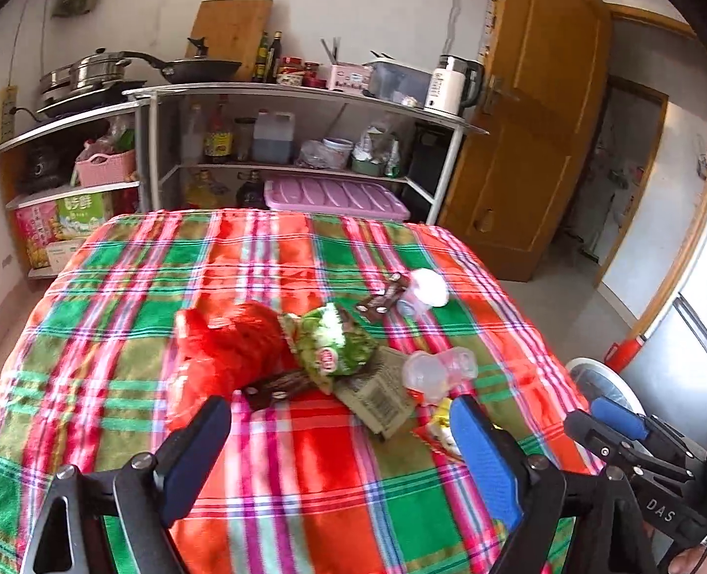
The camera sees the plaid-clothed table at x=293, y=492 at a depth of 14.4 cm.
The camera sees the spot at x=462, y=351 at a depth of 20.3 cm.
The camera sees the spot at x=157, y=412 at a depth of 15.8 cm.
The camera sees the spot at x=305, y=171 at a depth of 123.5 cm.
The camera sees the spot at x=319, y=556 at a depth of 11.4 cm.
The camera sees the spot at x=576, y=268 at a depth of 226.1 cm.
